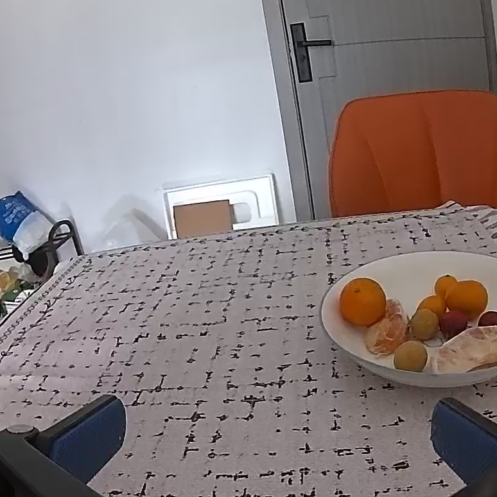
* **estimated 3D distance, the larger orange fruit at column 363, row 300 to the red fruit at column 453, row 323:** 3 inches
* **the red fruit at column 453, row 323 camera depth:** 15 inches
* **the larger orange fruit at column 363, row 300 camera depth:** 16 inches
